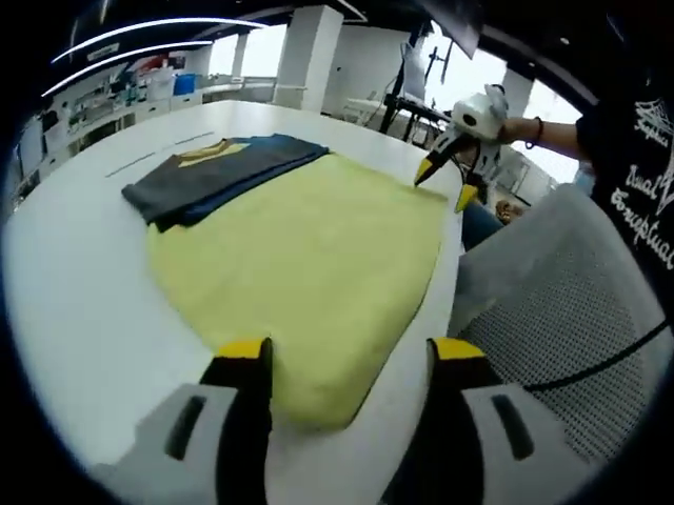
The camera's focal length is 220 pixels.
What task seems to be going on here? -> Someone seems to be using hand-held grippers to handle or fold fabric on a table.
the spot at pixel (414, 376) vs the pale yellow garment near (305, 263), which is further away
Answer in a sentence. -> Measured from the camera, the farther of the spot at pixel (414, 376) and the pale yellow garment near (305, 263) is the pale yellow garment near (305, 263).
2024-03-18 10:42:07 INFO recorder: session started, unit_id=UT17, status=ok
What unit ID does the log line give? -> UT17
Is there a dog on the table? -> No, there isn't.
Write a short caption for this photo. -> Grippers around cloth on a white table
